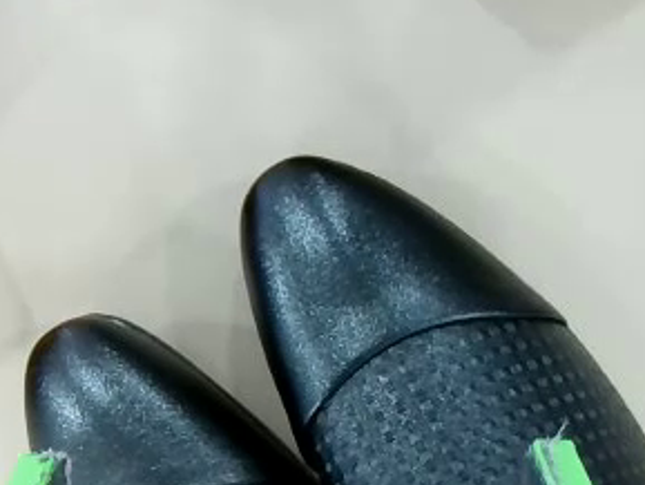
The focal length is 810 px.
> What's the range from the camera to the point at 407,334 in inches? Digits only.
8.1
> Report the depth difference of the point at 474,166 with respect to the point at 106,376. Measure in inches. Digits only.
1.5
> What's the depth of the point at 132,419 in this frame in inches? Digits only.
8.4
> What's the camera depth reading for the point at 39,150 in inches? Digits only.
10.6
> what depth is the point at 487,74 at
Measure in inches. Digits only.
10.2
